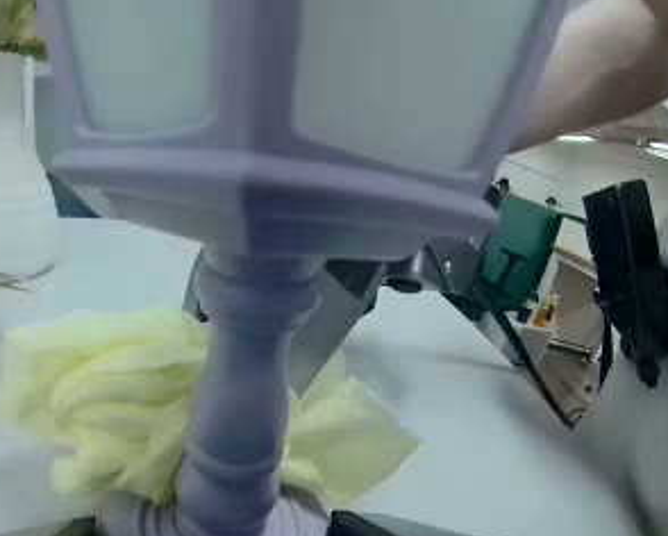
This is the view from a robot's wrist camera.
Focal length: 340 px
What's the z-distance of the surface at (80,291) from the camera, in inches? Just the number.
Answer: 9.0
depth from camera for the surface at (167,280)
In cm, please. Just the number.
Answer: 28.9
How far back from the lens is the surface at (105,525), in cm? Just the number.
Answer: 5.6
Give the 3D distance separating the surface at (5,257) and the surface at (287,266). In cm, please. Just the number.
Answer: 31.5
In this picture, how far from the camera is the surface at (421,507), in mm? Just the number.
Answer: 127
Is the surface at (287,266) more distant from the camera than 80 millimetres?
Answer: No.
